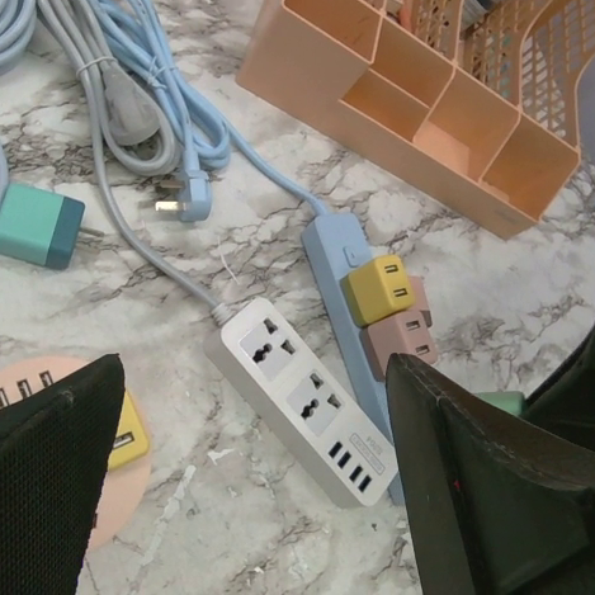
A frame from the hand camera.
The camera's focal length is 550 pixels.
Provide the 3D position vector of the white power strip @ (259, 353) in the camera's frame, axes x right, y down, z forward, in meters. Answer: (-0.015, 0.037, 0.369)
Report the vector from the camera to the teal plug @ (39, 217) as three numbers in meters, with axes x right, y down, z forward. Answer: (-0.145, -0.048, 0.329)
